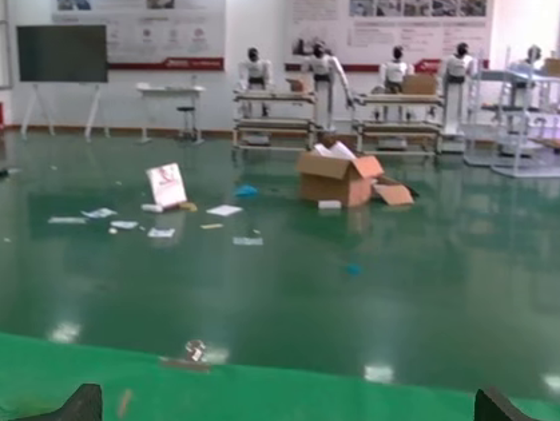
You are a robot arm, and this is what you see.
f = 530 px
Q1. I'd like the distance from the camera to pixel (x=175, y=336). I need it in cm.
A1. approx. 226.1 cm

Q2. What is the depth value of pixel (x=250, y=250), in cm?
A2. approx. 339.0 cm

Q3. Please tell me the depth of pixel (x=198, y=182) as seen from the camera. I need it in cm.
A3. approx. 518.0 cm

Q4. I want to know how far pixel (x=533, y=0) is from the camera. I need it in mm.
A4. approx. 7213 mm

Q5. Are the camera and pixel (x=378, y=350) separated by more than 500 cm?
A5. nope

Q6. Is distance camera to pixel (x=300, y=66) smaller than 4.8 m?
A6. nope

